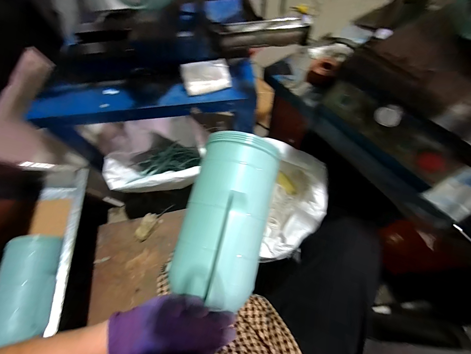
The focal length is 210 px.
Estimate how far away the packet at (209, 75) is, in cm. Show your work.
Edges: (182, 81), (229, 72)
True size ~ 13.3 cm
Size in the image = sqrt((229 - 182)**2 + (81 - 72)**2) = 48 px
Distance = focal length * true size / size in the image = 210 * 13.3 / 48 = 58.2 cm
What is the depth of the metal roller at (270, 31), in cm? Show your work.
Edges: (219, 38), (310, 29)
True size ~ 27.5 cm
Size in the image = sqrt((310 - 219)**2 + (38 - 29)**2) = 91 px
Distance = focal length * true size / size in the image = 210 * 27.5 / 91 = 63.5 cm
